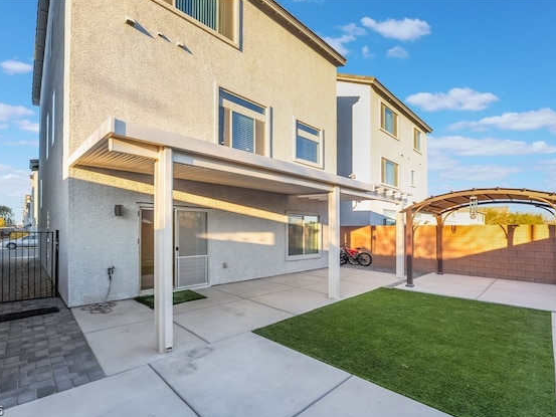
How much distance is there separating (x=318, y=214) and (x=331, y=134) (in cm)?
337

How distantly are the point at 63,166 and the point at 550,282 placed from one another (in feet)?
47.1

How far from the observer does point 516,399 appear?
3.20 metres

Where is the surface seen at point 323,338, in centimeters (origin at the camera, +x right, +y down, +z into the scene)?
(73, 211, 480)

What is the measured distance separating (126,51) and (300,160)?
20.4 ft

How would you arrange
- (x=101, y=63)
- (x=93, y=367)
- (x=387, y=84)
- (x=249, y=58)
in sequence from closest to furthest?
1. (x=93, y=367)
2. (x=101, y=63)
3. (x=249, y=58)
4. (x=387, y=84)

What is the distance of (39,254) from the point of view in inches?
541

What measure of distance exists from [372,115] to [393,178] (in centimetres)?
433

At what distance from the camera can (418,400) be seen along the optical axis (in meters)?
3.12

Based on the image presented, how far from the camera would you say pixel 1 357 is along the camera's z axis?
3.88 m

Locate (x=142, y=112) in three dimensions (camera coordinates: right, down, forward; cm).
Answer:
(-317, -225, 675)

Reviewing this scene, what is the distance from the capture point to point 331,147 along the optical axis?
39.9ft

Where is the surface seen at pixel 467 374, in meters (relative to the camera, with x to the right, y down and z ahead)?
(2.35, 2.06, 3.73)

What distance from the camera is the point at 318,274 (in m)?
10.9

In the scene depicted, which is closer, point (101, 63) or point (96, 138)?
point (96, 138)

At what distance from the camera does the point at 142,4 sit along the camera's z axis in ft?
22.3

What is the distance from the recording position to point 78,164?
19.6 ft

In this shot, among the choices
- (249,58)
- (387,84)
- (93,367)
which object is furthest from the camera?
(387,84)

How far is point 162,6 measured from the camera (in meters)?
7.17

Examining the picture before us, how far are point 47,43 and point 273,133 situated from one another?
27.9 ft

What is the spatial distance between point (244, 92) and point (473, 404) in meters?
8.70

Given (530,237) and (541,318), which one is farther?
(530,237)

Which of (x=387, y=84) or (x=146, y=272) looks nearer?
(x=146, y=272)
